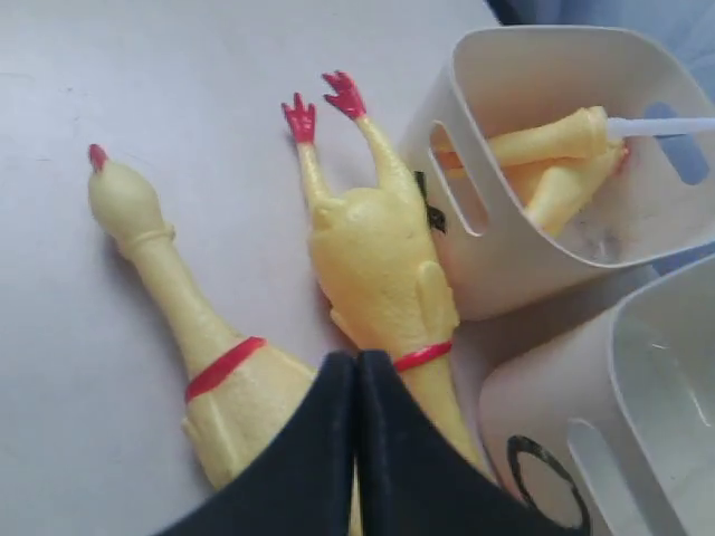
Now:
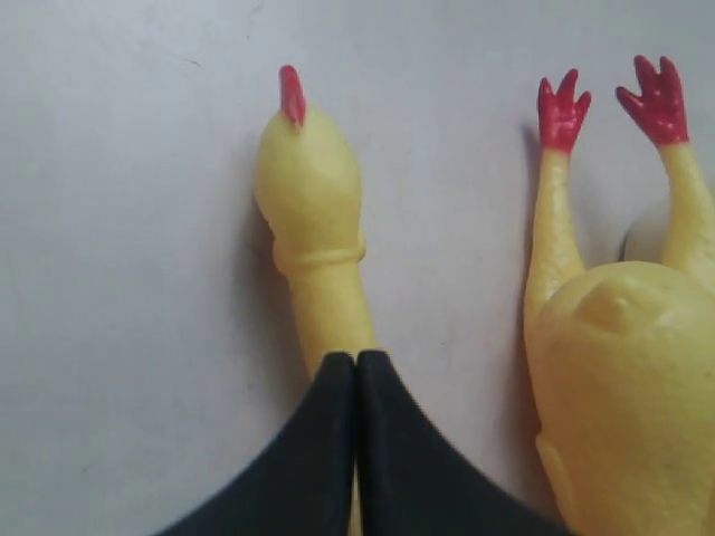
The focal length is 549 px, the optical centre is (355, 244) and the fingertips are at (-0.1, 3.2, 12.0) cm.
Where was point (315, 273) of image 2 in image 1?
[140, 248]
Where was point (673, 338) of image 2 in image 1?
[355, 220]
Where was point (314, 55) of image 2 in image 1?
[122, 133]
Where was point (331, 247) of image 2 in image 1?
[143, 231]
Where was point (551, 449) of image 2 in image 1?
[336, 313]
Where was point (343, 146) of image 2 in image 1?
[133, 176]
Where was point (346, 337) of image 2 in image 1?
[167, 277]
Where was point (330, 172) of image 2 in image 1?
[126, 190]
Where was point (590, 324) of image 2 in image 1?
[317, 230]
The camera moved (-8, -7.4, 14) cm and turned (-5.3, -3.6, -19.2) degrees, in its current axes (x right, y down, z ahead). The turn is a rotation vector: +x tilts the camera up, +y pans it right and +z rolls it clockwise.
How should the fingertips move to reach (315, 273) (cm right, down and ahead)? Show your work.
Same point in image 1: (140, 248)
Lens distortion: small
Corrected for the turn = (140, 248) rotated by (5.3, 3.6, 19.2) degrees = (195, 134)
Disparity in y = 134 - 273 = -139 px
Pixels from centre = 134 - 244 = -110 px
Depth = (focal length * move down - pixels from centre * move ahead) / disparity = (549 * (-7.4) - (-110) * 14) / (-139) = (-4062.6 - (-1540)) / (-139) = -2522.6 / (-139) = 18.1 cm
Right of the camera = (x - centre x) * depth / focal length = (315 - 355) * 18.1 / 549 = -1.3 cm
Down from the camera = (y - centre y) * depth / focal length = (273 - 244) * 18.1 / 549 = 1.0 cm
Offset = (right, down, depth) - fingertips = (-1.3, 1.0, 18.1) - (-0.1, 3.2, 12.0) = (-1.2, -2.2, 6.1) cm
Would the fingertips close on that exact spot? no
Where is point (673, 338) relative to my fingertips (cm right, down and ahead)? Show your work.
Same point in image 1: (355, 220)
Lens distortion: small
Corrected for the turn = (355, 220) rotated by (5.3, 3.6, 19.2) degrees = (406, 177)
Disparity in x = 406 - 673 = -267 px
Pixels from centre = 406 - 355 = 51 px
Depth = (focal length * move right - pixels from centre * move ahead) / disparity = (549 * (-8) - 51 * 14) / (-267) = (-4392 - 714) / (-267) = -5106 / (-267) = 19.1 cm
Right of the camera: about 10.9 cm
Down from the camera: about 3.2 cm
Offset = (right, down, depth) - fingertips = (10.9, 3.2, 19.1) - (-0.1, 3.2, 12.0) = (11.0, 0.0, 7.1) cm
Would the fingertips close on that exact spot? no
